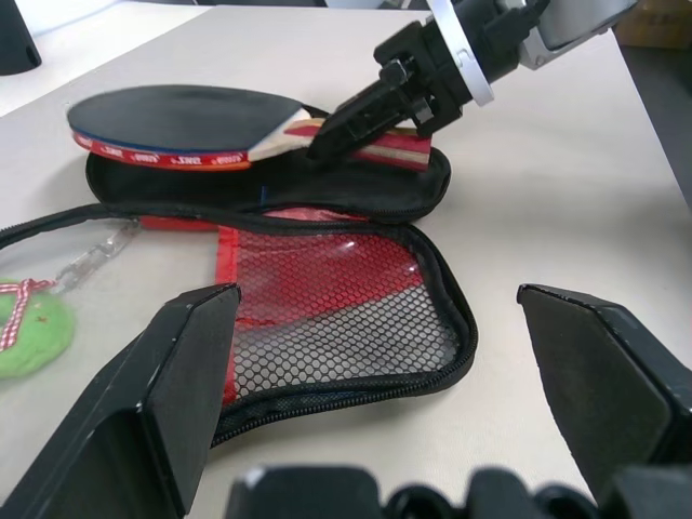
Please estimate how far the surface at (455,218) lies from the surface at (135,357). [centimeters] 22.4
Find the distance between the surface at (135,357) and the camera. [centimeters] 6.6
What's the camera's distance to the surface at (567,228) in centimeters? 25.3
